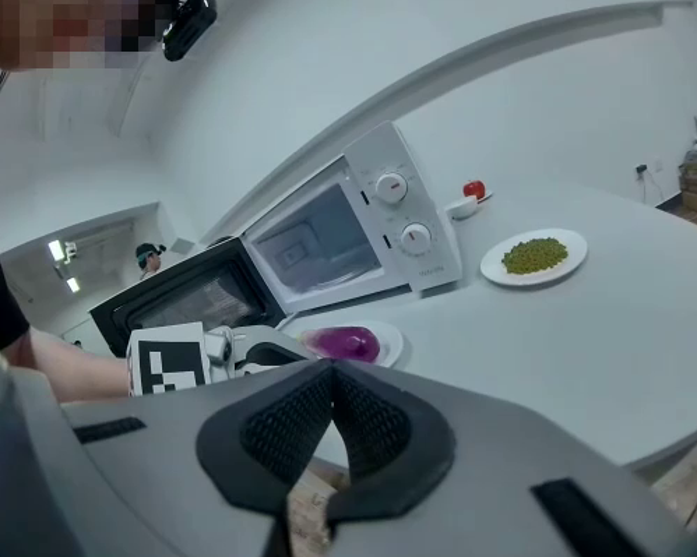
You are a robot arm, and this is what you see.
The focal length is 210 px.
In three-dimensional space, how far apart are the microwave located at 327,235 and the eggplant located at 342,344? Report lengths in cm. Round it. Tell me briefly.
The distance from the microwave located at 327,235 to the eggplant located at 342,344 is 49cm.
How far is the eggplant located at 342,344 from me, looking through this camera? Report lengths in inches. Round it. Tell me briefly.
The z-distance from the camera to the eggplant located at 342,344 is 10in.
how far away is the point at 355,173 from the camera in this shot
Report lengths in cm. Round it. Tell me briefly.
From where the picture was taken, the point at 355,173 is about 27cm away.
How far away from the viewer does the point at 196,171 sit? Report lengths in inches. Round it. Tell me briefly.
The point at 196,171 sits 66in from the camera.
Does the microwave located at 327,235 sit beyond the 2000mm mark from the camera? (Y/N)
N
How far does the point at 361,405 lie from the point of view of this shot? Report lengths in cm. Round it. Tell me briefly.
From the lens, the point at 361,405 is about 9cm away.
